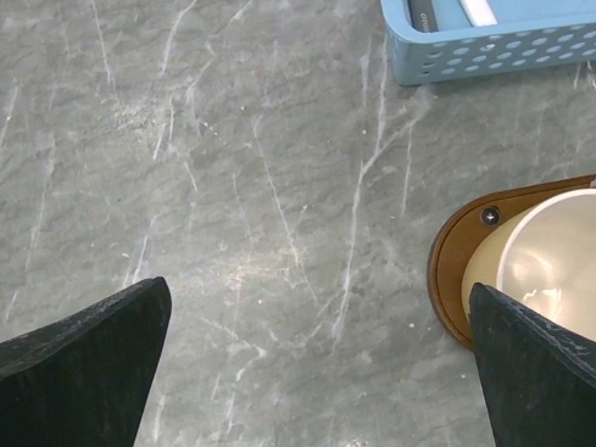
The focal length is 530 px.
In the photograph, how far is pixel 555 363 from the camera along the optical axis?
0.087 meters

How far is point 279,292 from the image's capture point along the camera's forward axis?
330mm

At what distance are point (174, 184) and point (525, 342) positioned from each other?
0.274 m

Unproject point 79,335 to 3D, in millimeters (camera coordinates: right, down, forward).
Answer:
(-41, 21, 103)

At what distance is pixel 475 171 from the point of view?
0.331m

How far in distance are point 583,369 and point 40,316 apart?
33.0 centimetres

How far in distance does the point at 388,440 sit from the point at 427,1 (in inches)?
11.02

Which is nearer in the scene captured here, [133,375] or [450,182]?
[133,375]

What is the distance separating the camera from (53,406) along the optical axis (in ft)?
0.306

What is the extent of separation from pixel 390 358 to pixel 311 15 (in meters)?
0.228

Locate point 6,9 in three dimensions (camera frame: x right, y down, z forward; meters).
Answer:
(-0.191, -0.142, 0.363)

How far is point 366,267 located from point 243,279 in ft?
0.253

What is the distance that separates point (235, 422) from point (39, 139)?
21.9 centimetres

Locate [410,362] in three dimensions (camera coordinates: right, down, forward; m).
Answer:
(0.070, 0.086, 0.320)

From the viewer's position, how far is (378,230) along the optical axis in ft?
1.083

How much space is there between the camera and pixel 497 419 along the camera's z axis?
119 mm

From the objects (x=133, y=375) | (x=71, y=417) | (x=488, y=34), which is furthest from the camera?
(x=488, y=34)

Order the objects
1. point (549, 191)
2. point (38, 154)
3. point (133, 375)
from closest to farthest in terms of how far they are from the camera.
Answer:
point (133, 375) → point (549, 191) → point (38, 154)

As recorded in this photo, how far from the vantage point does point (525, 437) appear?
101mm

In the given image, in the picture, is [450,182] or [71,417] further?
[450,182]

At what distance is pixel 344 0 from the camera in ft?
1.147

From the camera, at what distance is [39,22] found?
360 millimetres

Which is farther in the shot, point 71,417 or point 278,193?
point 278,193
